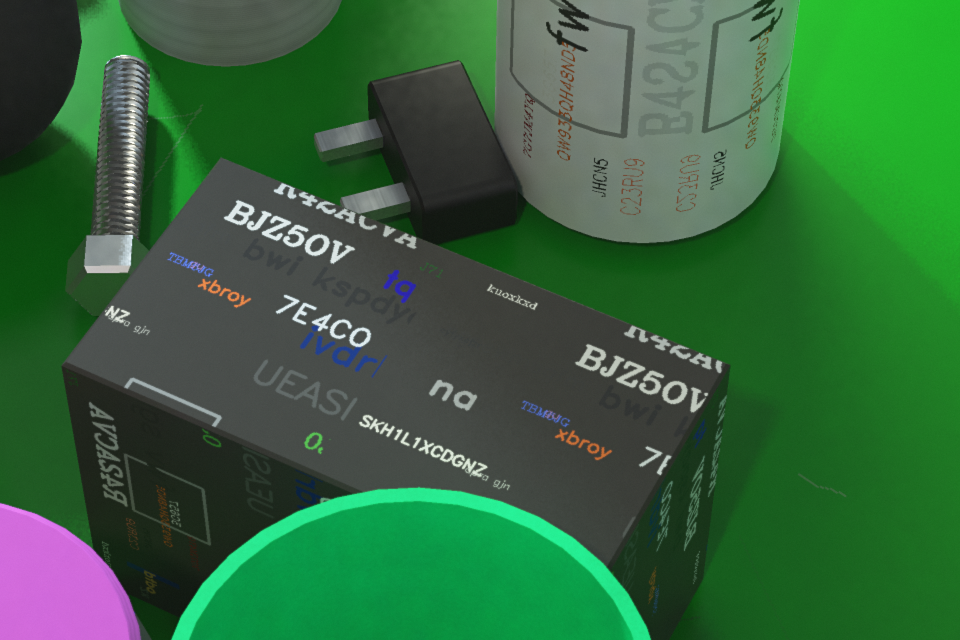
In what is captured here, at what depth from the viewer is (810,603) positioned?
2.090 feet

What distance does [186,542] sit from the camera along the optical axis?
60.5cm

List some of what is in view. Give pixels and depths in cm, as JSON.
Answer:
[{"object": "charger", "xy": [430, 155], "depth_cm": 69.4}, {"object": "box", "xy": [373, 390], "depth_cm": 57.2}]

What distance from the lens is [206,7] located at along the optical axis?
0.719 m

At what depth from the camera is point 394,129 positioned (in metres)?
0.700

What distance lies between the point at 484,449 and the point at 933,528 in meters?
0.136

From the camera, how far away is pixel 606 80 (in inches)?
25.60

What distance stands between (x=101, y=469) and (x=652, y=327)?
0.150m

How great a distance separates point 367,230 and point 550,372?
0.053 m

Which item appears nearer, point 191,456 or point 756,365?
point 191,456

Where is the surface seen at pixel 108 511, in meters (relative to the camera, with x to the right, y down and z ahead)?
(-0.079, 0.041, 0.612)

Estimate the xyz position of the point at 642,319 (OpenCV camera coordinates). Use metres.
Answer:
(0.039, 0.000, 0.686)

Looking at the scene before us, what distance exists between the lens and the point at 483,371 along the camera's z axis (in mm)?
575

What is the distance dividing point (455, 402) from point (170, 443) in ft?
0.192

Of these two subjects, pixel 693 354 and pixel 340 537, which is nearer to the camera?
pixel 340 537

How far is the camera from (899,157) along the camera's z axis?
719 millimetres

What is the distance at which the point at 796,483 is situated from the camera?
0.657 meters

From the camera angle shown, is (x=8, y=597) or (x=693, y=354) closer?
(x=8, y=597)
